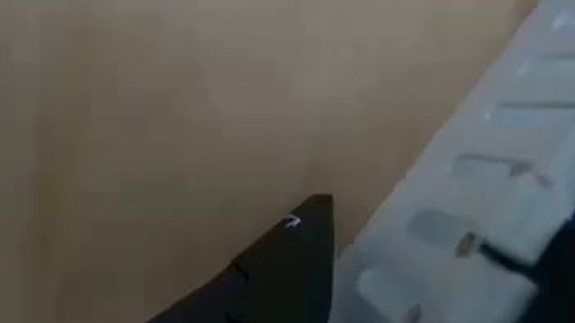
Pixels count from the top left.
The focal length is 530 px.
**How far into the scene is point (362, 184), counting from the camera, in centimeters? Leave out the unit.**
11.9

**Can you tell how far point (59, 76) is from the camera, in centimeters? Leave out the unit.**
9.8

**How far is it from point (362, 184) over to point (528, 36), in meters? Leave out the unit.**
0.052

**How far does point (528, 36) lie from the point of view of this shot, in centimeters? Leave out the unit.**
11.6

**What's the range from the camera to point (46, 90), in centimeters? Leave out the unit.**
9.8

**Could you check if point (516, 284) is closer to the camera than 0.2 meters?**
yes

